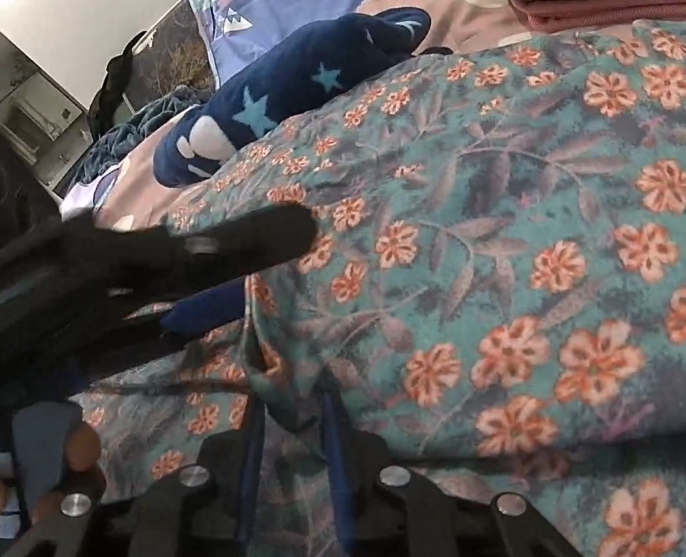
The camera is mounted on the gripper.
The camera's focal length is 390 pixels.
point (308, 458) range from camera: 0.11 metres
point (34, 86) range from camera: 2.46 metres
point (77, 461) range from camera: 0.11 metres
point (17, 455) range from camera: 0.09 metres
